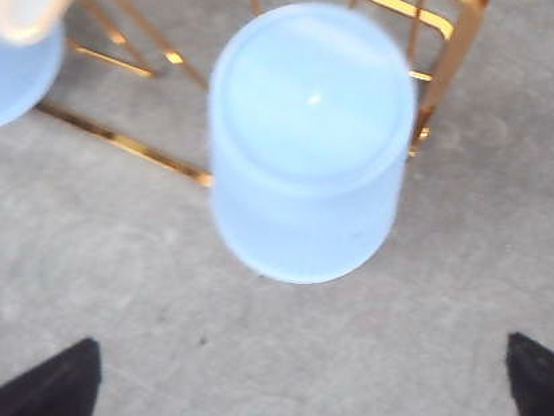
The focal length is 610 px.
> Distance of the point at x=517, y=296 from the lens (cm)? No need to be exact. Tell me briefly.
About 29 cm from the camera.
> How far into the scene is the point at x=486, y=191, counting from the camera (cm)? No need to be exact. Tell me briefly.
About 30 cm.
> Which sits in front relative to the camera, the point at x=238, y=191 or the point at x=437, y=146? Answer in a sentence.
The nearer one is the point at x=238, y=191.
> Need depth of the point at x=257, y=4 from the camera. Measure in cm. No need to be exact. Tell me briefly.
Somewhere near 32 cm.
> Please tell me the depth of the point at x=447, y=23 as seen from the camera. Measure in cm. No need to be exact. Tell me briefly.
About 31 cm.
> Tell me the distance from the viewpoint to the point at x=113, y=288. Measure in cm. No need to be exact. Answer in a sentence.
That's 31 cm.
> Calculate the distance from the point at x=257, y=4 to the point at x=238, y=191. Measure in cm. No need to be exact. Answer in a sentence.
It comes to 16 cm.
